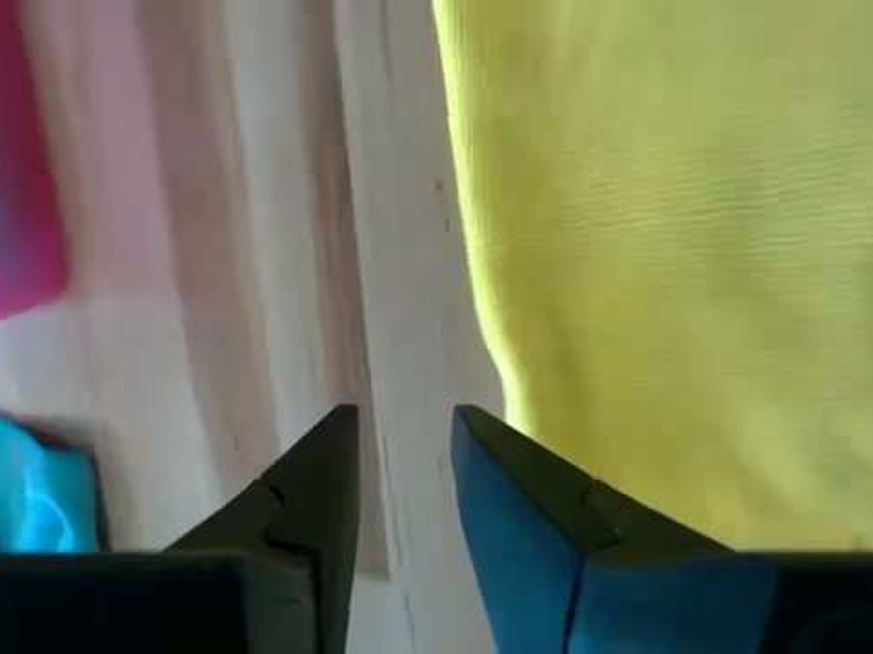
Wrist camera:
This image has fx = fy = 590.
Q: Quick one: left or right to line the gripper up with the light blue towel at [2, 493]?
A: left
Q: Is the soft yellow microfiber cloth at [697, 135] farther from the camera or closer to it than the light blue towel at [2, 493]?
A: closer
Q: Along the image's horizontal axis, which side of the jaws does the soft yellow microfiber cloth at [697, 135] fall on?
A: right
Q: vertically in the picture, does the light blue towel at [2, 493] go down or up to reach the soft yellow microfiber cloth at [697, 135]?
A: up
